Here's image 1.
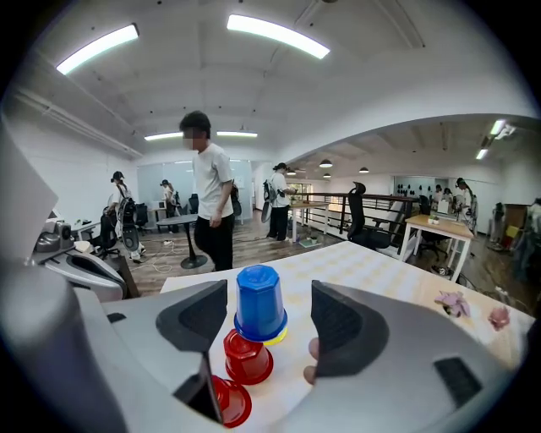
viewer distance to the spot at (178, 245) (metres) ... 2.43
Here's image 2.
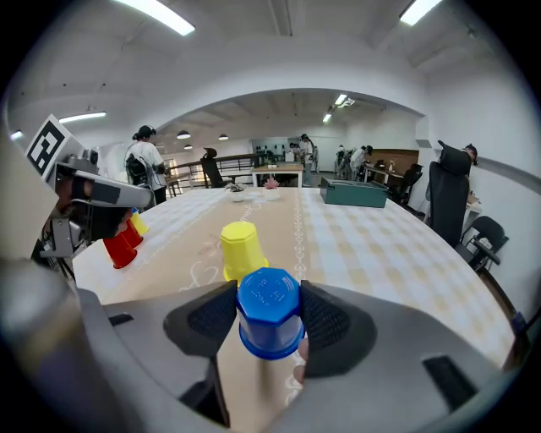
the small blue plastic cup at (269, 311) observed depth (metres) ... 0.07
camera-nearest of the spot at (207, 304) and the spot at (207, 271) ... spot at (207, 304)
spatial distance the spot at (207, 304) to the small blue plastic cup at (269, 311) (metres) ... 0.04
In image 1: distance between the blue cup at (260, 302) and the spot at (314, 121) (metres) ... 3.88
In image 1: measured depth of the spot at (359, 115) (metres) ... 1.68
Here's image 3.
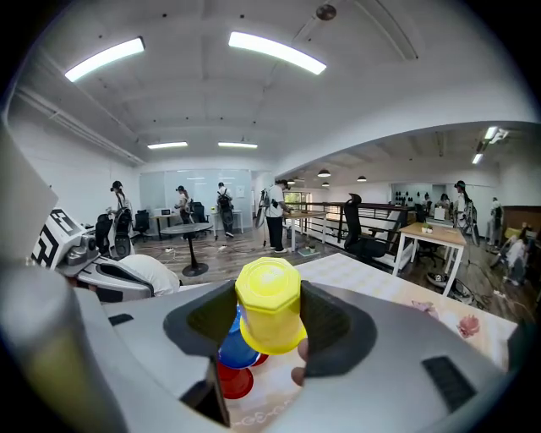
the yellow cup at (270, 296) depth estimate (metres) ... 0.08
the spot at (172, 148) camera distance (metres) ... 3.53
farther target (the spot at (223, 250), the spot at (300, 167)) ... spot at (300, 167)
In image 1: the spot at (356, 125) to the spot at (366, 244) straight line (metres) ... 2.16
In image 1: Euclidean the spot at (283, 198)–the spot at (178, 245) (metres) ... 2.45
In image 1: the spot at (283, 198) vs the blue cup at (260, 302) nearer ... blue cup at (260, 302)
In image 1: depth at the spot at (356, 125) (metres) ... 1.79
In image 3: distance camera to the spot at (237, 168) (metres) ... 4.57
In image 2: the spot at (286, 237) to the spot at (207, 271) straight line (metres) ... 0.17
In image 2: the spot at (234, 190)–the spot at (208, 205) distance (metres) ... 0.13
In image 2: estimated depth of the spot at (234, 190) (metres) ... 0.47
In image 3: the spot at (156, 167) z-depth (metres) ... 3.48
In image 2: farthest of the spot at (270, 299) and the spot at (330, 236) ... spot at (330, 236)
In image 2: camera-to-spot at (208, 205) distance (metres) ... 0.49
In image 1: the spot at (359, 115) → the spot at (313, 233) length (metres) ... 2.64
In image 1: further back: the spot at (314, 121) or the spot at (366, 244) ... spot at (314, 121)
